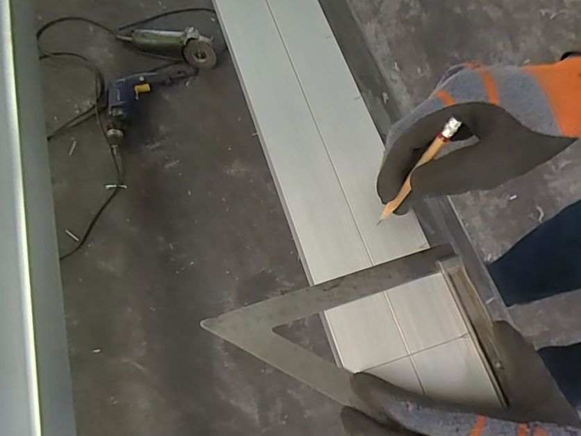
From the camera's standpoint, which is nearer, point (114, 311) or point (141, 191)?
point (114, 311)

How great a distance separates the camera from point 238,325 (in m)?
0.32

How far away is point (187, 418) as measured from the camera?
0.93m

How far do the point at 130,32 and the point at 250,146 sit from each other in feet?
1.70

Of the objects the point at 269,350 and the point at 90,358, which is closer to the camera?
the point at 269,350

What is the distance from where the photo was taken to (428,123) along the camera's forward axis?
0.28 metres

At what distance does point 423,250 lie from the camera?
34.5cm

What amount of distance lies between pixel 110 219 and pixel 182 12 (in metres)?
0.67

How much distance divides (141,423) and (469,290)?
2.801 ft

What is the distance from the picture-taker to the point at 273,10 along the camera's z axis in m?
0.44

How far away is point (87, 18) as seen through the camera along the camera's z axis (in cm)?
129.3

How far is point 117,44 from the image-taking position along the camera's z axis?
49.42 inches

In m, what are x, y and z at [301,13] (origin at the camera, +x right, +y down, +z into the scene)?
(0.011, -0.211, 0.435)

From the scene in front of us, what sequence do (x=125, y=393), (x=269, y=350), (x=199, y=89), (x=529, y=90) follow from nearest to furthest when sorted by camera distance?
(x=529, y=90), (x=269, y=350), (x=125, y=393), (x=199, y=89)

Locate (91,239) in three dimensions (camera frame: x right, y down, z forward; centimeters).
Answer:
(-50.5, 5.4, 106.9)

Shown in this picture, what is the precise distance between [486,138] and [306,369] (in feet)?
0.67

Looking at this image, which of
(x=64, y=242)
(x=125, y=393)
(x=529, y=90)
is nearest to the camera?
(x=529, y=90)

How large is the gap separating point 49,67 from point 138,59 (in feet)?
0.82

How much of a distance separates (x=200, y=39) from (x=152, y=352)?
0.84 m

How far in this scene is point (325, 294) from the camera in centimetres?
33.2

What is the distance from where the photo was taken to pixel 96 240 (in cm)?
106.8

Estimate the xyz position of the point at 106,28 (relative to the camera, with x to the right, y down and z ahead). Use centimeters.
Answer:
(-56.2, -57.8, 128.6)

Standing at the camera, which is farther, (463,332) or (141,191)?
(141,191)
